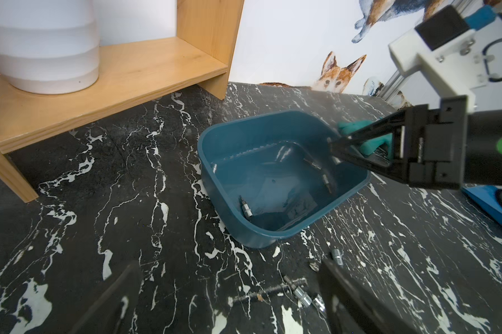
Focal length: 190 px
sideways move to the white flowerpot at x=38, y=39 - left: 17.5 centimeters
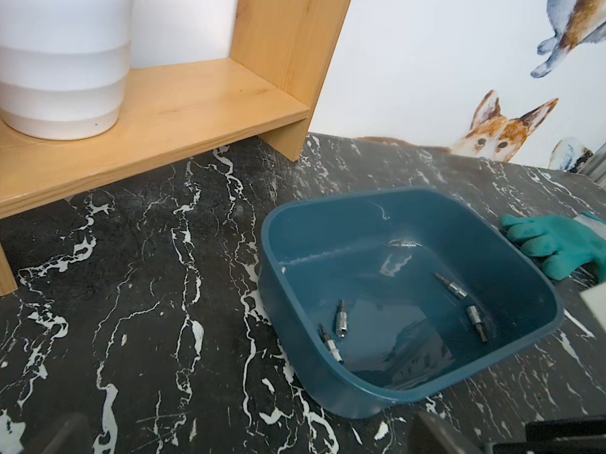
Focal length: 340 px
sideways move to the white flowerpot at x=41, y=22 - left: 12.3 centimeters
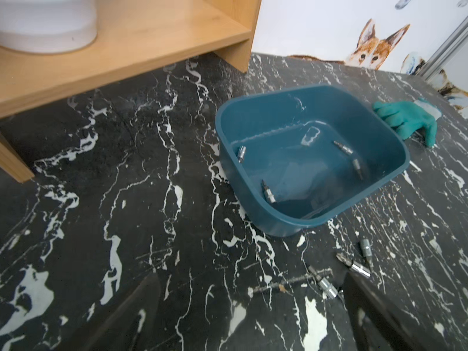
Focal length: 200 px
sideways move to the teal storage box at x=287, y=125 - right: 5.6 centimeters
